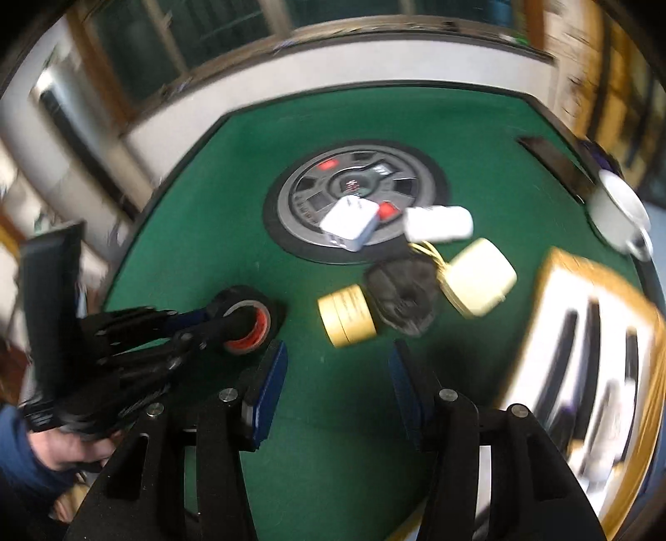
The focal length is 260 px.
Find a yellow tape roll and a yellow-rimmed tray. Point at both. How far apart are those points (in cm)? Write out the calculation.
Yellow tape roll: pixel (347, 316), depth ≈ 18.1 cm
Yellow-rimmed tray: pixel (553, 266), depth ≈ 16.6 cm
Offset in the image plane ≈ 19.0 cm
Depth offset = 18.1 - 16.6 = 1.5 cm
Total distance = sqrt(offset in the image plane^2 + depth offset^2) = sqrt(19.0^2 + 1.5^2) = 19.1 cm
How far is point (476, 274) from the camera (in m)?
0.18
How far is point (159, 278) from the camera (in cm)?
28.2
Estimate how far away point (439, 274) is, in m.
0.20
